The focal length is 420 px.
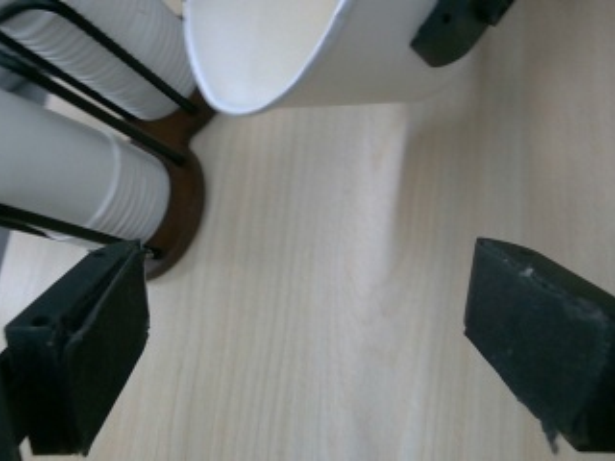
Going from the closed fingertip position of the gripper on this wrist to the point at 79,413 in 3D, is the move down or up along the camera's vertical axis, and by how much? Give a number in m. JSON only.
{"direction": "down", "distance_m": 0.022}

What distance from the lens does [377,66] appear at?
5.13 inches

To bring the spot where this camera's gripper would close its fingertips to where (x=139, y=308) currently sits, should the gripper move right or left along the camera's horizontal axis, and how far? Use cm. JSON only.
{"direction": "left", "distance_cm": 3.7}

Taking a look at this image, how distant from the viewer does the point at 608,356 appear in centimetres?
6.5

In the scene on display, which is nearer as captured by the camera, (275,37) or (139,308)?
(139,308)

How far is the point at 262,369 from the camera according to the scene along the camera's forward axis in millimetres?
225

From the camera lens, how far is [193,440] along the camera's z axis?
0.23 m

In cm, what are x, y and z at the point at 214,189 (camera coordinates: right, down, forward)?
(-6.2, -2.7, 27.0)

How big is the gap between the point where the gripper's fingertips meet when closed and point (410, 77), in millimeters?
75

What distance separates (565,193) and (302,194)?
126 mm

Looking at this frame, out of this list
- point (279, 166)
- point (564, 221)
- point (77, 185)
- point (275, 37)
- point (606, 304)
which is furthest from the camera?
point (279, 166)

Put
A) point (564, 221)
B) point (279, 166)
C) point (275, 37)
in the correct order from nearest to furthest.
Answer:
point (275, 37), point (564, 221), point (279, 166)

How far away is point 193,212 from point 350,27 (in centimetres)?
17.6

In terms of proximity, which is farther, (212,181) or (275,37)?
(212,181)

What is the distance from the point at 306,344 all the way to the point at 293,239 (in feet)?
0.19

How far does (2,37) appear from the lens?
0.683 ft

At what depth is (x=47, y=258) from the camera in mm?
332

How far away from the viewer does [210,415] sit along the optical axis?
232mm

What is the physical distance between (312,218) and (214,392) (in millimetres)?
114

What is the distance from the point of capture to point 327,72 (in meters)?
0.12

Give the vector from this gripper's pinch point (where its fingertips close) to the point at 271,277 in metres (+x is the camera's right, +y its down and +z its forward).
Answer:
(-0.021, 0.019, 0.123)

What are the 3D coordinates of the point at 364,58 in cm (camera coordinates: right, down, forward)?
(1.6, -5.1, 12.5)

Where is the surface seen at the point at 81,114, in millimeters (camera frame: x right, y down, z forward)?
(-201, -104, 355)

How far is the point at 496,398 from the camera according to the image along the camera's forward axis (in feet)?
0.58

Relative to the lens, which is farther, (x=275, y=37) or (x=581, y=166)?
(x=581, y=166)

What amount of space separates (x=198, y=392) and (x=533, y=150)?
0.706ft

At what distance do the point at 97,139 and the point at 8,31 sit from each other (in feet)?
0.23
